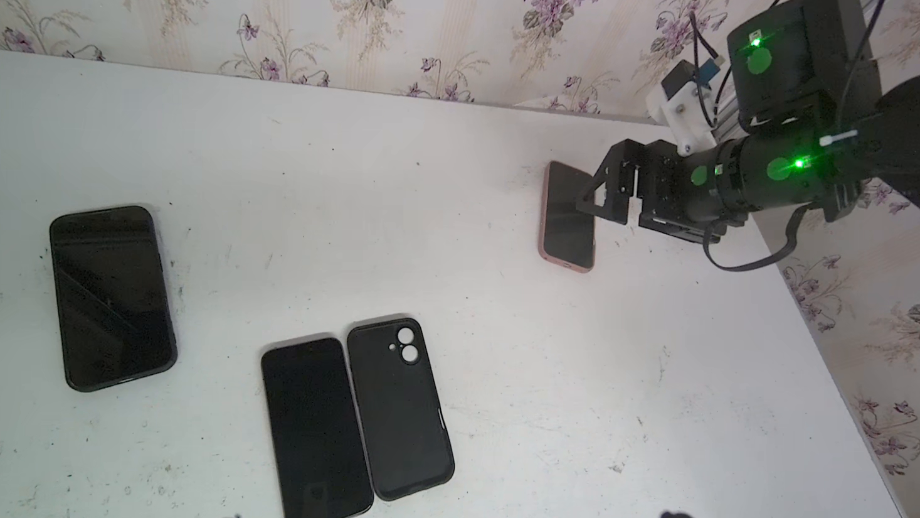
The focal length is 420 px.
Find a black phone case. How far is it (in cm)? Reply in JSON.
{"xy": [410, 458], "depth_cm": 38.1}
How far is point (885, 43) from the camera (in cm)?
59.2
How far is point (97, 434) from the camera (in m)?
0.324
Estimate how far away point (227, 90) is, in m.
0.481
